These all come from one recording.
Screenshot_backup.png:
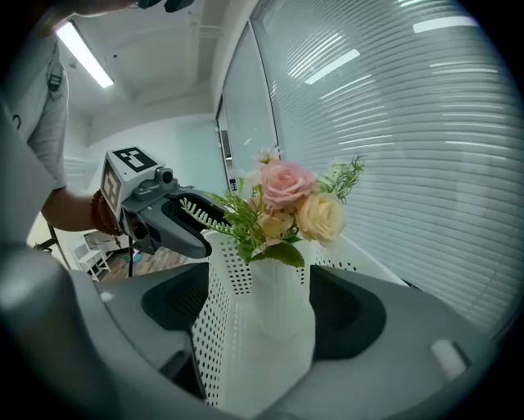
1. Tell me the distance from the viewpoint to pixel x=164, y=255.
The distance between the camera and pixel x=164, y=255 comes out to 180.1cm.
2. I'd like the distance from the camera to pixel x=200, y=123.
Pixel x=200, y=123 lies at roughly 216.1cm from the camera.
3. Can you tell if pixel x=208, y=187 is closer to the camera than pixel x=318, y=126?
no
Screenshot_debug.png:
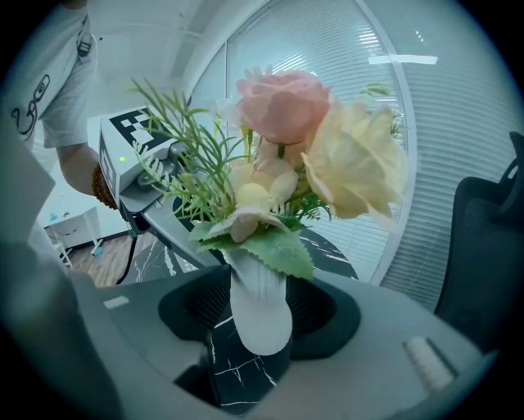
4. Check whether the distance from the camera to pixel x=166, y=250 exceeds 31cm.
yes
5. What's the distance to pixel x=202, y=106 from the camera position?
The distance from the camera to pixel x=202, y=106 is 120.3cm.
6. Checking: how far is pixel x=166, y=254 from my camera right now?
The z-distance from the camera to pixel x=166, y=254 is 42.0cm.
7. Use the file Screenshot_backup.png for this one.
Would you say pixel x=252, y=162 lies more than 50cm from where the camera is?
yes
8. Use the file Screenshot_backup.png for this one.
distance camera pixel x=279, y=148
Along the camera's viewing axis, pixel x=279, y=148 is 66.1cm out.
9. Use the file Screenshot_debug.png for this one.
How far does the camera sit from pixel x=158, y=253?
Pixel x=158, y=253 is at a depth of 42.1cm.
